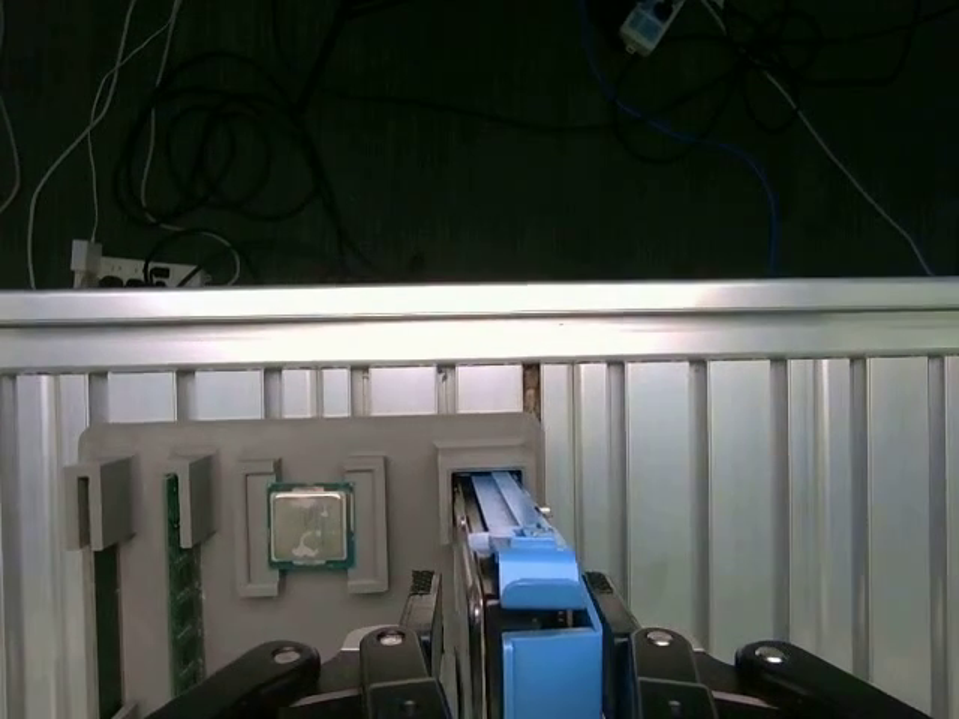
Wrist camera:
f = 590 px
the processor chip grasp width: 3.6 cm
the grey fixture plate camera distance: 26.0 cm
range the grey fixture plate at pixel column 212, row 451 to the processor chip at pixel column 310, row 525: 5.6 cm
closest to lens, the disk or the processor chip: the disk
